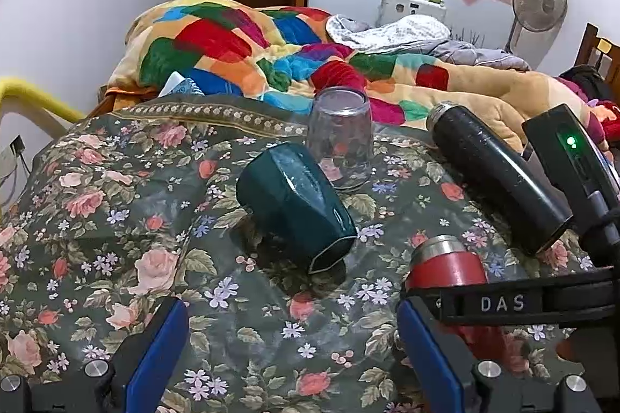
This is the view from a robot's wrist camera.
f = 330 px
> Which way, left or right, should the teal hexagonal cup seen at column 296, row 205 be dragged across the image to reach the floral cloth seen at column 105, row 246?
Left.
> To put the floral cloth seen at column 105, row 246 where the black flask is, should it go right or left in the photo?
Right.
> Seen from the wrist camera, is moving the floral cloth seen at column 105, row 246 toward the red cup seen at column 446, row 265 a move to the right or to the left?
Right.
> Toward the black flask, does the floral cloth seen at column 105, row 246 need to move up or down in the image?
Up.
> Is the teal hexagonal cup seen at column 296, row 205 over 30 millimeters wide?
Yes.
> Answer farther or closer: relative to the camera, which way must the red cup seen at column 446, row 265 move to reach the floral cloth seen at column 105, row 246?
Farther.
